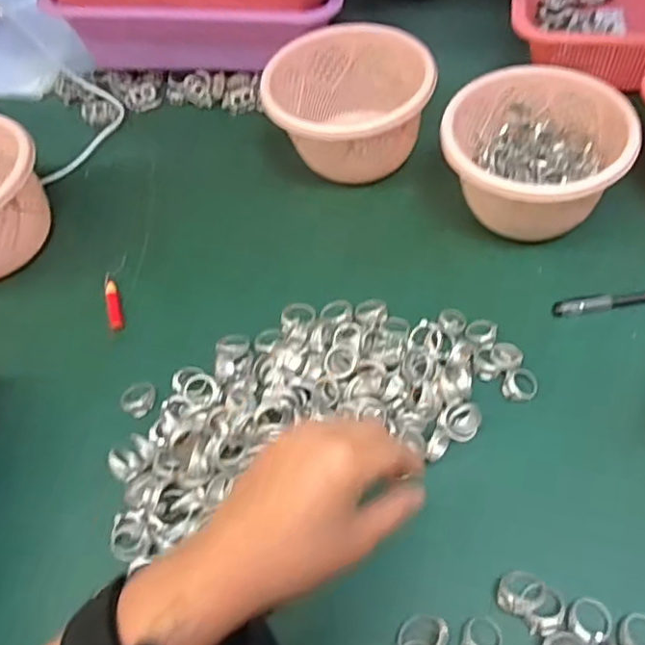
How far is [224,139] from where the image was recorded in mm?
633

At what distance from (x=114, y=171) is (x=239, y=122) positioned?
5.29 inches

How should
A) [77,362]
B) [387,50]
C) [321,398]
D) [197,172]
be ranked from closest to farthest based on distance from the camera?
[321,398] → [77,362] → [387,50] → [197,172]

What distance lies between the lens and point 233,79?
2.170 ft

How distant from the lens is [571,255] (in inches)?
18.77

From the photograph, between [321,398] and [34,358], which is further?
[34,358]

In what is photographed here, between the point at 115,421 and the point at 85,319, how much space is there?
9.3 centimetres

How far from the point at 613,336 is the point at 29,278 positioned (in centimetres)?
49.6

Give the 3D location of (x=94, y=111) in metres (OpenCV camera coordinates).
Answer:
(-0.237, -0.228, 0.679)

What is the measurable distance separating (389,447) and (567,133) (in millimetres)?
365

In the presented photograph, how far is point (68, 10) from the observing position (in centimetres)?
62.7

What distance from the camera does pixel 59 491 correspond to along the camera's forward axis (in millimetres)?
463

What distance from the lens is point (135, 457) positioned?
0.440 metres

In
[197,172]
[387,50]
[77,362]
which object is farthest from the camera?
[197,172]

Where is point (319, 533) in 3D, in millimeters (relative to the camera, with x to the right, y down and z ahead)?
(1, 87, 250)

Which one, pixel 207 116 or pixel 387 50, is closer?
pixel 387 50

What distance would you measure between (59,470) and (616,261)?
0.463m

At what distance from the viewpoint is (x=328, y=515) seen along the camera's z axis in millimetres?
252

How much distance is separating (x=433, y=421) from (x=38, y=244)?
39.2 cm

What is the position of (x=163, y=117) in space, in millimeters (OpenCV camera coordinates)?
(-164, -219, 664)

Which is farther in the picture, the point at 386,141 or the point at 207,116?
the point at 207,116

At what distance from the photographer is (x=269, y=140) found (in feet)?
2.039

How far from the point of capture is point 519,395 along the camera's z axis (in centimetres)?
40.5
